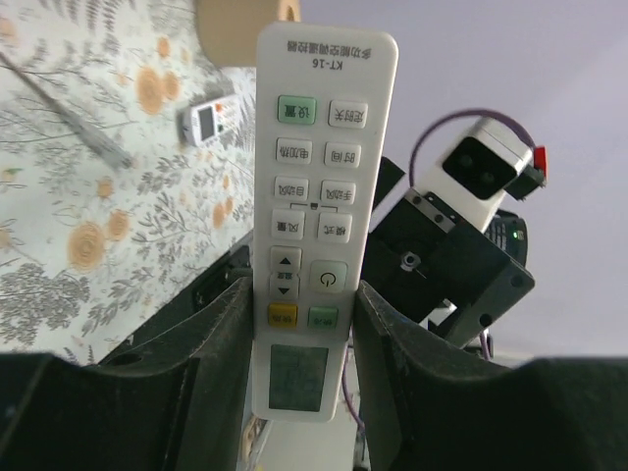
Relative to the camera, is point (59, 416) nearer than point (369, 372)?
Yes.

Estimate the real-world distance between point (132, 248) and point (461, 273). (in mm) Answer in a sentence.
That's roughly 306 millimeters.

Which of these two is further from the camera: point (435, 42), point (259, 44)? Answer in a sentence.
Point (435, 42) is further.

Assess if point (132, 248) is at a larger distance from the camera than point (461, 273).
Yes.

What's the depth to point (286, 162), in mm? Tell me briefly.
109 millimeters from the camera.

